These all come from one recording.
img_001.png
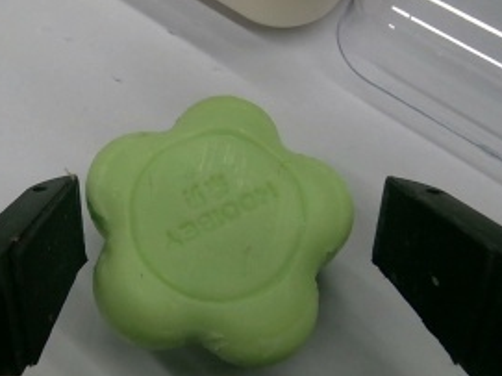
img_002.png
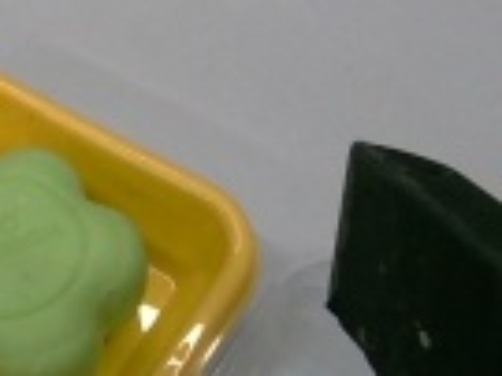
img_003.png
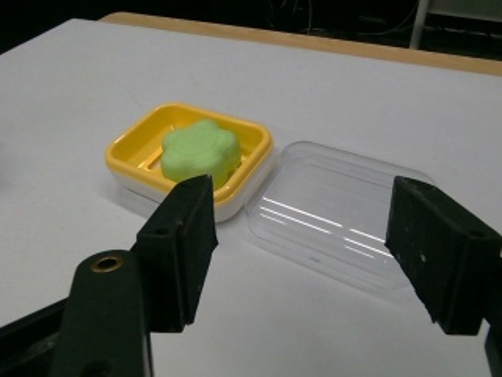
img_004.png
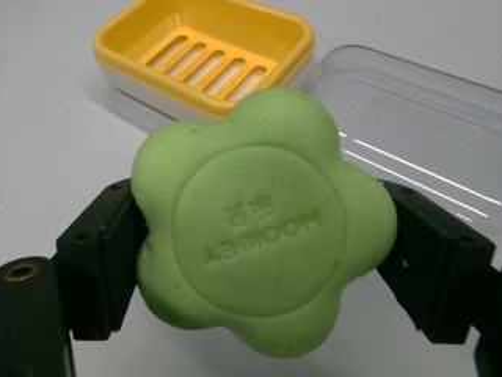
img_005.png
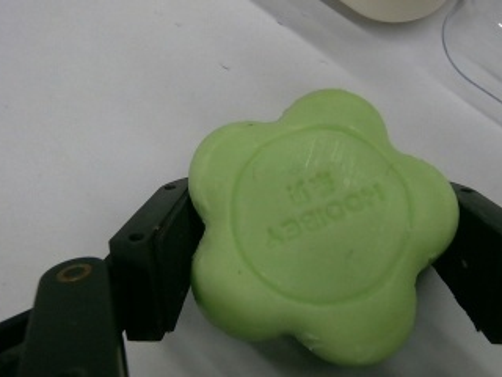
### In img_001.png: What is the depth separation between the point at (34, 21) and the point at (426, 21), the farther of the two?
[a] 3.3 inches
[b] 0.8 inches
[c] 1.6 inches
b

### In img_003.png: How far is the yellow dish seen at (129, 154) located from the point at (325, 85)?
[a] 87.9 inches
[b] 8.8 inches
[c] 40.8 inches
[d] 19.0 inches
b

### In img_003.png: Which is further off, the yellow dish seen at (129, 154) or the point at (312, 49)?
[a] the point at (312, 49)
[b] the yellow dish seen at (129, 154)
a

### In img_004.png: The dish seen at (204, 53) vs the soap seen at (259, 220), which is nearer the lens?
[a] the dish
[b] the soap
b

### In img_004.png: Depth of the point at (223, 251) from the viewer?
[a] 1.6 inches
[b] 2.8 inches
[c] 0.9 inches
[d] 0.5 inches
b

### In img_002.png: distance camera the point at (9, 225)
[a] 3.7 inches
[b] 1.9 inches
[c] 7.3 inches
c

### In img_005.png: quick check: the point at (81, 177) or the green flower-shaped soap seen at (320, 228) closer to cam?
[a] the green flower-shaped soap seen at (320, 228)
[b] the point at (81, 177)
a

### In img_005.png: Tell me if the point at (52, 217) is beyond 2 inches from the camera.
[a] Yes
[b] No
a

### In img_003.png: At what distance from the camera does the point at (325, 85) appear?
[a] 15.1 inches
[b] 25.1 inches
a

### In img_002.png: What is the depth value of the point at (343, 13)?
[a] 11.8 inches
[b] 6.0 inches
a

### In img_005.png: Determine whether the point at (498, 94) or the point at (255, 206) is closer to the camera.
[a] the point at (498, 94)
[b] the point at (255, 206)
b

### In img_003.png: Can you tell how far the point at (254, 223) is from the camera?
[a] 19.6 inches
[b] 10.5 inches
b

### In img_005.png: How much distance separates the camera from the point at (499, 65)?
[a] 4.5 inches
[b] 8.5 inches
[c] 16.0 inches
a

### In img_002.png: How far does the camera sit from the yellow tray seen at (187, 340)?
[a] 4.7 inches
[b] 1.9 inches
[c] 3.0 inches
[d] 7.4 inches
d

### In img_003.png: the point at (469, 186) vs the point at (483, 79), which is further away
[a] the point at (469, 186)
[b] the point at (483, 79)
b

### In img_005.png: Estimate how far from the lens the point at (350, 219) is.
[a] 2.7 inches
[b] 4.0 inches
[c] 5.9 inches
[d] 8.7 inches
a

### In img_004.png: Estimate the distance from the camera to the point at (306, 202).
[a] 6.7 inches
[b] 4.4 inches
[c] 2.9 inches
c

